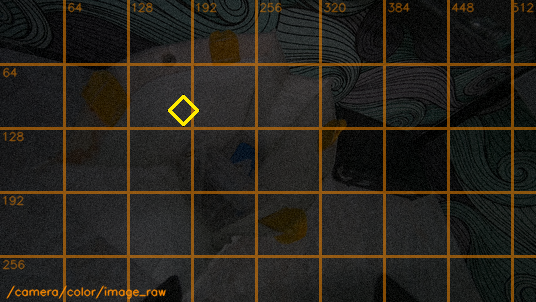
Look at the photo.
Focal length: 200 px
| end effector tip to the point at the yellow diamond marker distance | 253 millimetres |
